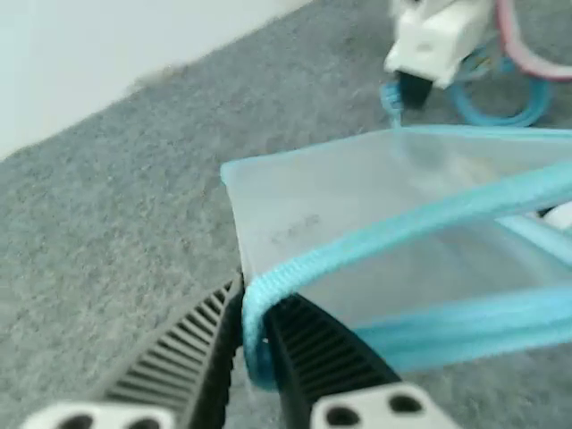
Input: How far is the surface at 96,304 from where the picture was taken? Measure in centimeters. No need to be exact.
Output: 27 centimeters
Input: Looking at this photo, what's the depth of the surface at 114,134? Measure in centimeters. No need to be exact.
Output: 36 centimeters
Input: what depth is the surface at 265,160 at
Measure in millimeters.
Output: 292 millimeters
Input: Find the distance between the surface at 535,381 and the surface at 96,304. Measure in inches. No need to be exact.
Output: 10 inches
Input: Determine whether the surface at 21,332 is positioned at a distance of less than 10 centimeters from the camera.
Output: No
